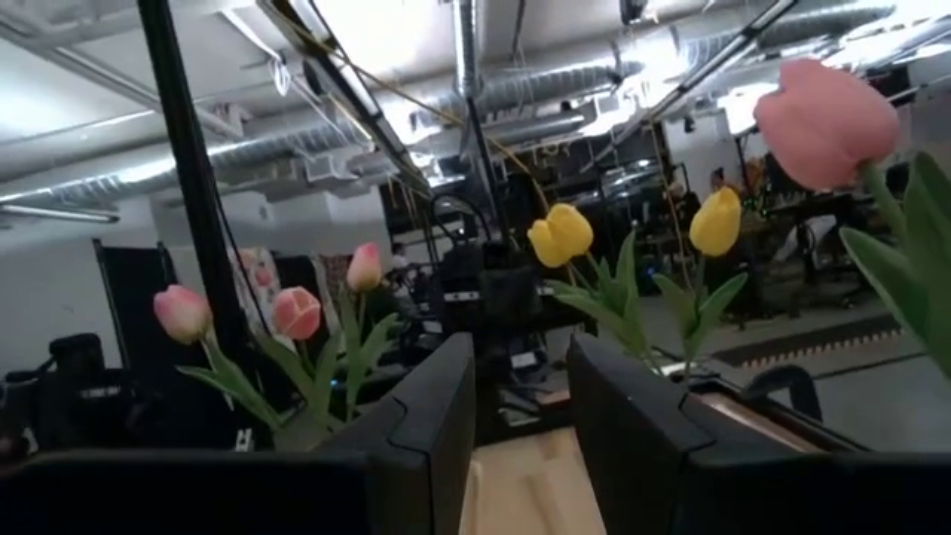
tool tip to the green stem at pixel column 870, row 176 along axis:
0.067 m
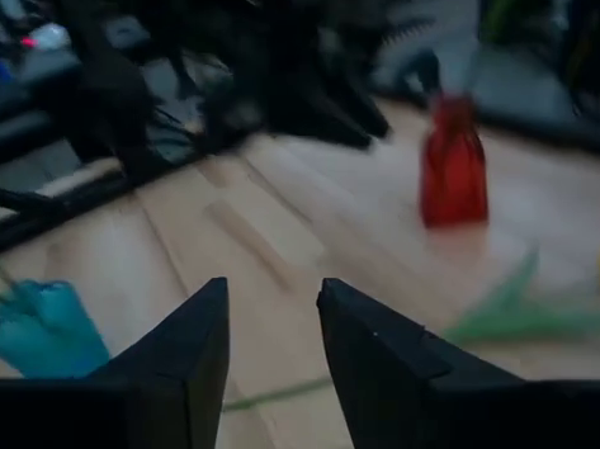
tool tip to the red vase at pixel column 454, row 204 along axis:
0.241 m
